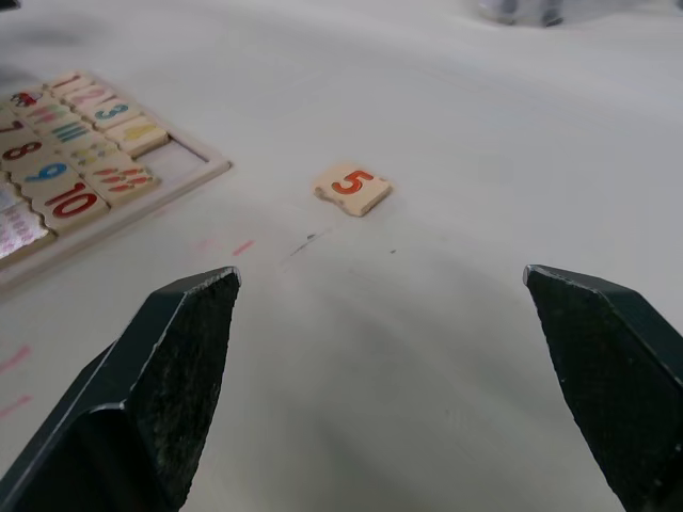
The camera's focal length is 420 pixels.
At what distance from the camera does point column 337, row 185 appear? Use metres. Answer in a sentence.

Along the camera's viewing axis, point column 337, row 185 is 0.212 m out.

i need the depth for point column 299, row 401
Use metres. Answer in a sentence.

The distance from the camera to point column 299, row 401 is 0.138 m.

Point column 586, row 380 further away than point column 22, row 288?

Nope

Point column 17, row 223 — depth? Use metres. Answer in a sentence.

The camera is separated from point column 17, row 223 by 0.202 m.

